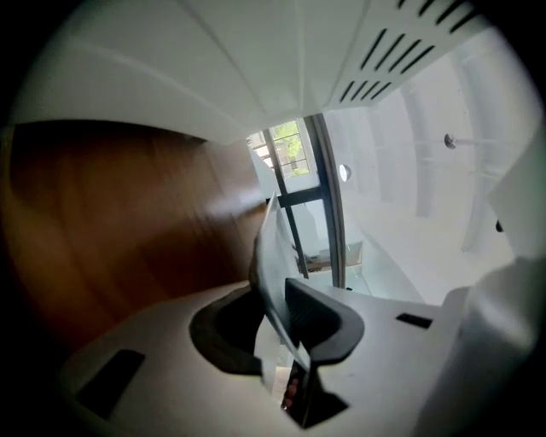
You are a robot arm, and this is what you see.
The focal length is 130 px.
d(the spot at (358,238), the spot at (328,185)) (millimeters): 3569
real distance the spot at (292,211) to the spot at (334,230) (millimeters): 224
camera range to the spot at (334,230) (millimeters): 576
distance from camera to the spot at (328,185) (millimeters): 509
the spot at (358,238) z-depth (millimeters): 3225
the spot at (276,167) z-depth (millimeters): 535
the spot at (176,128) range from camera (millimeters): 90
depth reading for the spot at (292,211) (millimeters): 597
